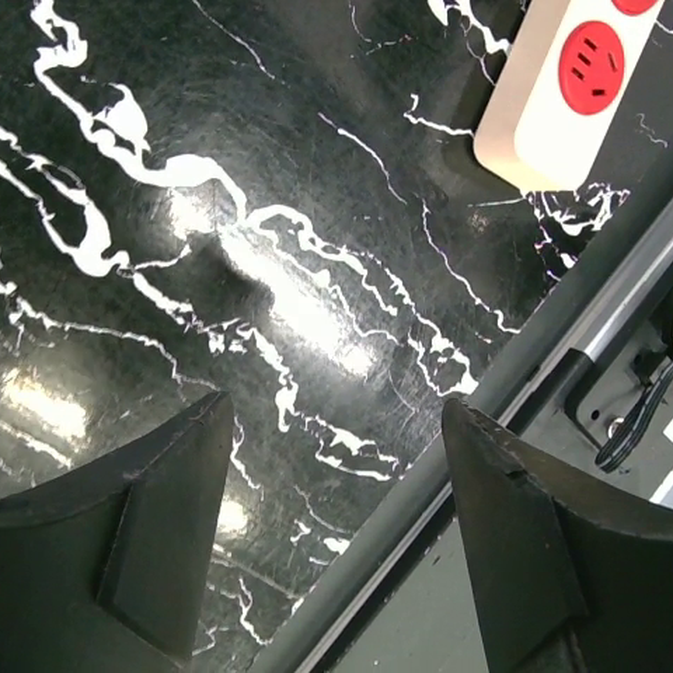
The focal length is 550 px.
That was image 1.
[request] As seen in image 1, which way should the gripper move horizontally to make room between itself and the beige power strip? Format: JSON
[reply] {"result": "left"}
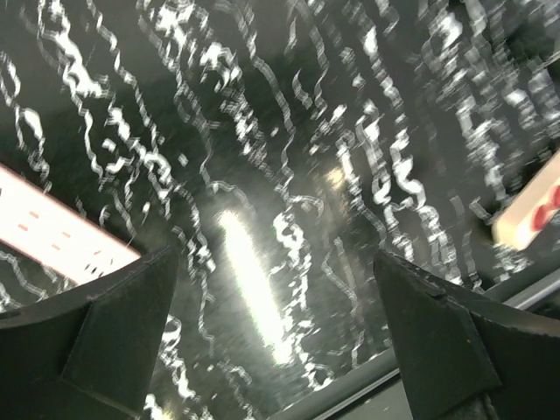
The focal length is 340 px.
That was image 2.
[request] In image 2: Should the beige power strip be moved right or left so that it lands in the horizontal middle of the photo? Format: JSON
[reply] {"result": "right"}
